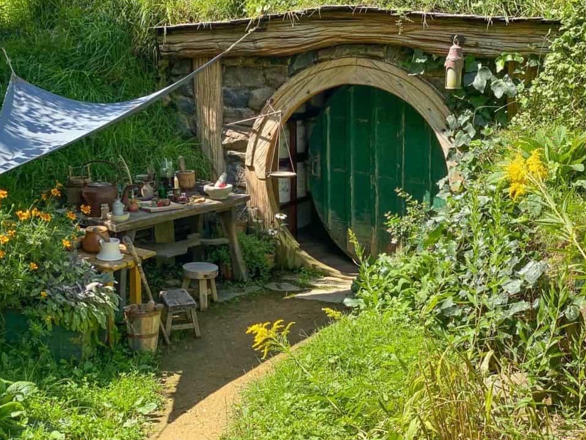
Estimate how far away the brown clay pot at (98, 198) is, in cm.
615.2
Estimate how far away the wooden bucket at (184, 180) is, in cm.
701.6
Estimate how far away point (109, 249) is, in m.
5.516
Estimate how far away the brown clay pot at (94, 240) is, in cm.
566.0
